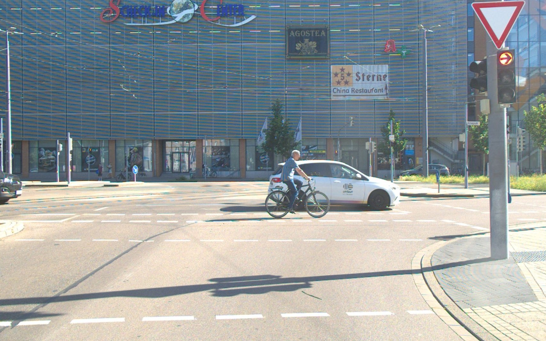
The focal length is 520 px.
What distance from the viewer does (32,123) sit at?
63.3 metres

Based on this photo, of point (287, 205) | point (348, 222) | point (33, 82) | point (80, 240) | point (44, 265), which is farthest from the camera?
point (33, 82)

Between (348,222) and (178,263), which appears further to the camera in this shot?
(348,222)

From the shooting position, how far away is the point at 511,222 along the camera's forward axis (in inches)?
539

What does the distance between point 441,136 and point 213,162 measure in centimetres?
2860

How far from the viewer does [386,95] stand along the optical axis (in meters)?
62.5

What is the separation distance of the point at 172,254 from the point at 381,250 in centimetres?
375

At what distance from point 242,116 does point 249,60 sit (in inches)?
256

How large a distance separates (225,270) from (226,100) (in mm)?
56384

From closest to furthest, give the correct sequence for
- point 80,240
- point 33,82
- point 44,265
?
1. point 44,265
2. point 80,240
3. point 33,82

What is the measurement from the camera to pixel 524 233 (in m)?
11.3

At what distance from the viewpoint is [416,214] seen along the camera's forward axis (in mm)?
15305

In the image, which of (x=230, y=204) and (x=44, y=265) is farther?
(x=230, y=204)

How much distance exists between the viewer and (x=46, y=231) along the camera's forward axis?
36.3 ft

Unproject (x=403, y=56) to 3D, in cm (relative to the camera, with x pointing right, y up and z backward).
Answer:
(1571, 1313, -6232)

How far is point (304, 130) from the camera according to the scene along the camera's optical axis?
6270 centimetres

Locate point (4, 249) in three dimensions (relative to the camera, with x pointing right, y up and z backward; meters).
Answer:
(-4.58, -1.29, -8.81)

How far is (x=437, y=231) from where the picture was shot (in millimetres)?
11960

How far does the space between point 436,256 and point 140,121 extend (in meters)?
57.8

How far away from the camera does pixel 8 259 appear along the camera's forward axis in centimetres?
791

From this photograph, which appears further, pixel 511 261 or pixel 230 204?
pixel 230 204

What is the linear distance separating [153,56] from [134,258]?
57846 millimetres

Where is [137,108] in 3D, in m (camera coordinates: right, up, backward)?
(-16.58, 7.20, -63.24)
